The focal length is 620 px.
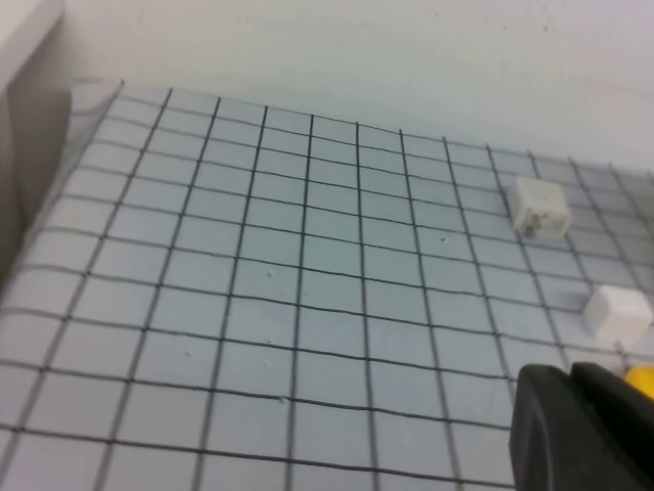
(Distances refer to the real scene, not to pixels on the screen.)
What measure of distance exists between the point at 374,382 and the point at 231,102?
349 mm

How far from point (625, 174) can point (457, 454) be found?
46.1cm

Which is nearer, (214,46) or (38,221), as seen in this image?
(38,221)

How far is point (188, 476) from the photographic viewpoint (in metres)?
0.319

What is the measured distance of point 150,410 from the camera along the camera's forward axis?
13.44 inches

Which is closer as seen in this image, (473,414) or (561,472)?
(561,472)

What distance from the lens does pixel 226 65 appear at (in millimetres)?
608

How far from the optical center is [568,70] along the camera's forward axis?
599 mm

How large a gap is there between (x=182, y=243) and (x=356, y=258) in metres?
0.131

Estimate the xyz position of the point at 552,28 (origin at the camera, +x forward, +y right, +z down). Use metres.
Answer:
(0.572, 0.209, -0.211)

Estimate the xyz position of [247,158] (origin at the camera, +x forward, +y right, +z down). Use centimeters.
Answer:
(55.2, -6.7, -9.0)

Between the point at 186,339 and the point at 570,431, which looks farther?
the point at 186,339

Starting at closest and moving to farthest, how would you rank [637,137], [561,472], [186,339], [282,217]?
[561,472], [186,339], [282,217], [637,137]

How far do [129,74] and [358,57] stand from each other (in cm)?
22.5

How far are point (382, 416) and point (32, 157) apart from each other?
503 mm

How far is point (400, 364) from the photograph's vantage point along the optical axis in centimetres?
40.5

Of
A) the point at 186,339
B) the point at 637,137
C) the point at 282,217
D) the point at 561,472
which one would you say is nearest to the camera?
the point at 561,472

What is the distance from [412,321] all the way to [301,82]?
0.972 feet

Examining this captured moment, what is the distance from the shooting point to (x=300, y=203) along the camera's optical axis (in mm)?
518

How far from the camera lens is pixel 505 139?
25.69 inches

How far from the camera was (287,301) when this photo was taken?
42.8 centimetres

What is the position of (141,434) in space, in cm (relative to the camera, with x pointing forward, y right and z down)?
(33.0, -9.6, 9.2)

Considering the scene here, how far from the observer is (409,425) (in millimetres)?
370
